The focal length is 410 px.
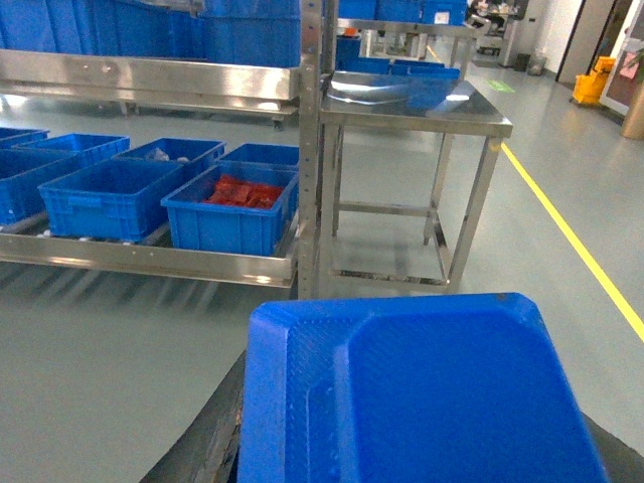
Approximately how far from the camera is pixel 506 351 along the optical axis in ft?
0.206

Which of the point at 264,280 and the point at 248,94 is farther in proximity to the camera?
the point at 264,280

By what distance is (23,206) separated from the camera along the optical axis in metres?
1.405

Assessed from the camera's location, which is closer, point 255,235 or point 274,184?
point 255,235

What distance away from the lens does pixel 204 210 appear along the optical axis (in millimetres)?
1201

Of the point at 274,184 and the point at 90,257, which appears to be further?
the point at 274,184

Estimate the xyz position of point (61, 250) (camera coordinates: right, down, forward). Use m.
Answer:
(-0.856, -0.003, 1.288)

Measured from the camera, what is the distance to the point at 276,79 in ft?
3.125

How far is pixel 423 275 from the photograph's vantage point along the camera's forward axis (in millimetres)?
1835

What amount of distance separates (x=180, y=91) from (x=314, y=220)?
536 mm

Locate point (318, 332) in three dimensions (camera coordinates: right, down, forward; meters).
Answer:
(-0.002, 0.014, 0.069)

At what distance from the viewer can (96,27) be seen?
1006 mm

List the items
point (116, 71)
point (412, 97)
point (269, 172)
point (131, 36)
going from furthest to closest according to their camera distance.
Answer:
point (269, 172) > point (412, 97) > point (131, 36) > point (116, 71)

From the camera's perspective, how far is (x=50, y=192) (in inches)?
49.57

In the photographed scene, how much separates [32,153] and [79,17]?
94.6 centimetres

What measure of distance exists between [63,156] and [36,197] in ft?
0.927

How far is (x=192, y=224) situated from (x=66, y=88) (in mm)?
464

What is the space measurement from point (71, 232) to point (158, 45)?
2.232 ft

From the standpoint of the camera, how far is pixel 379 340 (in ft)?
0.202

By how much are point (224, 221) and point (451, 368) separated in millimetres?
1215

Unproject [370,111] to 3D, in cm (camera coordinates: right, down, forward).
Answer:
(11.5, -40.4, 117.2)

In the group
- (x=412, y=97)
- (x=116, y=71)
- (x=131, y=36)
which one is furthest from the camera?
(x=412, y=97)

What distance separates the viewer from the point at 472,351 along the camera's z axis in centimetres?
6.3
